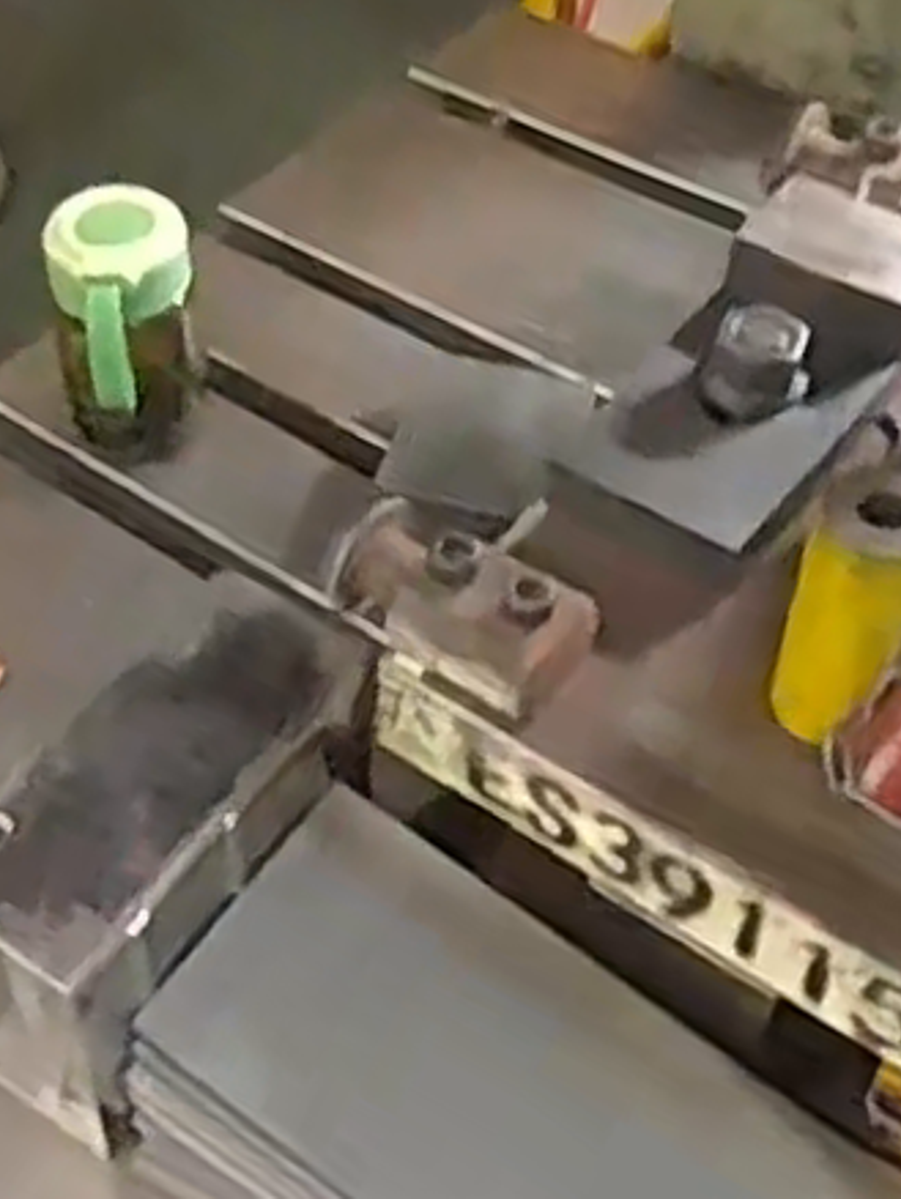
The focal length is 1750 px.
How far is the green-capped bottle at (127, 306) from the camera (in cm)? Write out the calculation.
Endpoints: (104, 182), (144, 462)
Physical span ≈ 13.7 cm
Span in pixels = √((144 - 104)² + (462 - 182)²) = 283 px
Distance from the camera = focal length · physical span / span in pixels = 1750 · 13.7 / 283 = 84.7 cm
